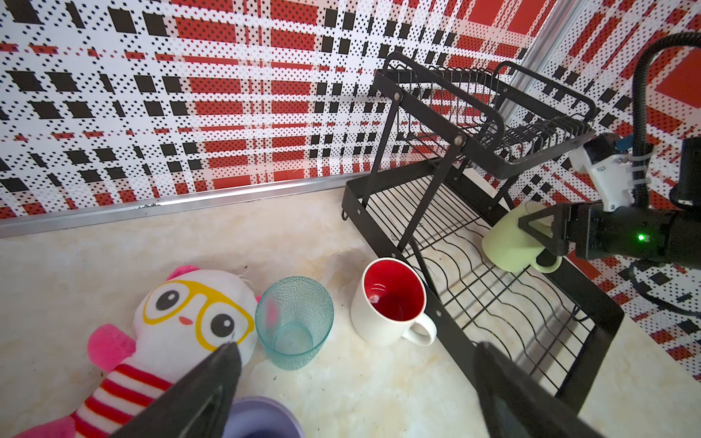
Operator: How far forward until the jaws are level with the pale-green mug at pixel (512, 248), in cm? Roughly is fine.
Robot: 29 cm
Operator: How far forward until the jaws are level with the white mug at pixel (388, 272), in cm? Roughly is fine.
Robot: 22 cm
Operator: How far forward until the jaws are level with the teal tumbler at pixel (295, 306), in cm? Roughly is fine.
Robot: 17 cm
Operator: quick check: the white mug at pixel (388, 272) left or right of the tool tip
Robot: right
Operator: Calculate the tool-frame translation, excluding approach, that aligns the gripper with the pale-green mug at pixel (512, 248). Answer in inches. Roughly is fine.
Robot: right: 11 in, down: 6 in
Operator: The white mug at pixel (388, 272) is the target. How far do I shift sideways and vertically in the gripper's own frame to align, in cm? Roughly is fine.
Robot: right: 5 cm, down: 14 cm
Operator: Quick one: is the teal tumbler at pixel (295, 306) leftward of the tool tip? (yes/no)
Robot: yes
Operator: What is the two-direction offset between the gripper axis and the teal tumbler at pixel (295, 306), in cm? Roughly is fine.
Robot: left: 7 cm, down: 15 cm
